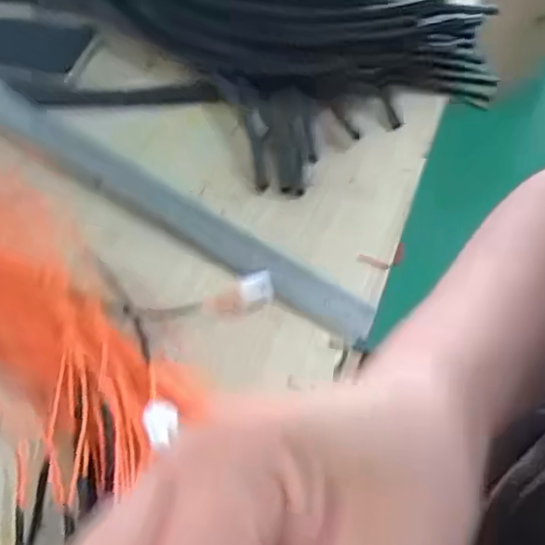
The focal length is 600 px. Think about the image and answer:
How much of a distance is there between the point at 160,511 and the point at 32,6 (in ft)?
1.562

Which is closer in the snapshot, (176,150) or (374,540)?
(374,540)

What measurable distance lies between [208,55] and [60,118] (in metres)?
0.114

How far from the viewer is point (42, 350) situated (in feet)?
0.921

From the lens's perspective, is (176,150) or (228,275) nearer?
(228,275)

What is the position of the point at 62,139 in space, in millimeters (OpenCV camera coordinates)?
(-139, -88, 394)

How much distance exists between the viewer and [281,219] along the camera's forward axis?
0.364 m

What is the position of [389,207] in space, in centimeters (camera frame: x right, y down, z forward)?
(7.2, -4.0, 37.5)

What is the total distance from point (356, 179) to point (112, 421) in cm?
21.5

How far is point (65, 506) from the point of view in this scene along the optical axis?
246 mm

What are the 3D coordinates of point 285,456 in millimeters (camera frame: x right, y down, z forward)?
(3, 40, 132)

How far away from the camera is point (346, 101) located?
420mm

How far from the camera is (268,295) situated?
0.322m

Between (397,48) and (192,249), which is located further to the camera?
(397,48)

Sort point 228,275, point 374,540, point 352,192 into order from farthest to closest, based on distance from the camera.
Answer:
point 352,192, point 228,275, point 374,540

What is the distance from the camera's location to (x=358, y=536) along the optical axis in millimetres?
133

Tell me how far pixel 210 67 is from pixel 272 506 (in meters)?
0.362

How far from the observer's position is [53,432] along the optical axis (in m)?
0.264

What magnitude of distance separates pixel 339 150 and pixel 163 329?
176 millimetres

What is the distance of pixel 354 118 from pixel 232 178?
98 millimetres

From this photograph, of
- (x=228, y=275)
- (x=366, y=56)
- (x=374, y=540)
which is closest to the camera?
(x=374, y=540)

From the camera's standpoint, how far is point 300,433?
13.7 cm

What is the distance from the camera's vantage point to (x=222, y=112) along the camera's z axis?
414mm
